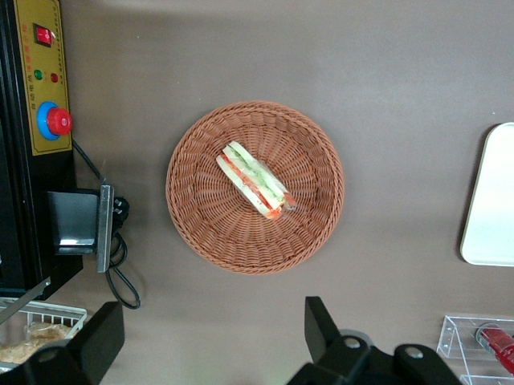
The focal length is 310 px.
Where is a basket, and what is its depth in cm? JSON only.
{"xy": [214, 220], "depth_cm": 57.1}
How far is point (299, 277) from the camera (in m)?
0.612
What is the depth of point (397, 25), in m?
0.502
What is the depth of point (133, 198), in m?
0.575
